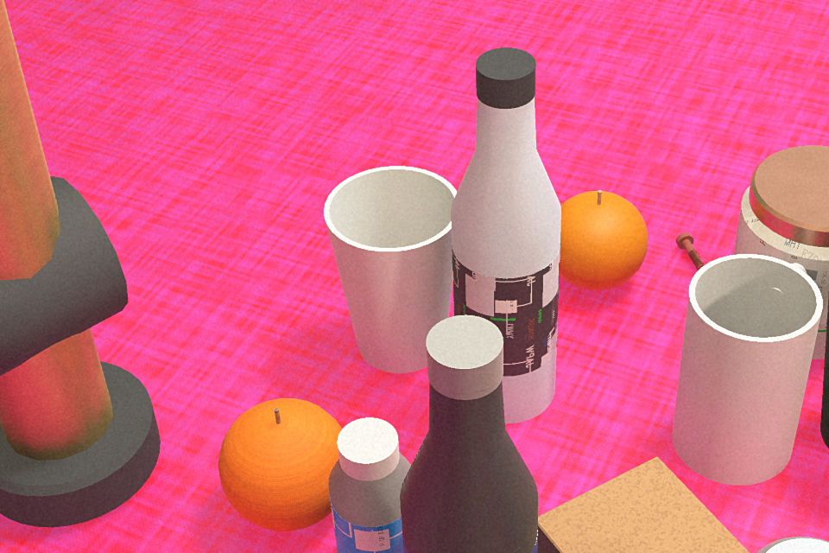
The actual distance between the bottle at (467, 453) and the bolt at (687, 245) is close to 0.404 m.
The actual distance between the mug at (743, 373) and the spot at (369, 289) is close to 0.218 m.
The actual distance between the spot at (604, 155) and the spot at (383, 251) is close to 0.296 m.
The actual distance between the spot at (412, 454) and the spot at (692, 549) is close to 0.208 m.
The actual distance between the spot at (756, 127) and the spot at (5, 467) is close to 0.594 m.
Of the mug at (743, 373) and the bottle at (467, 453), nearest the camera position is the bottle.
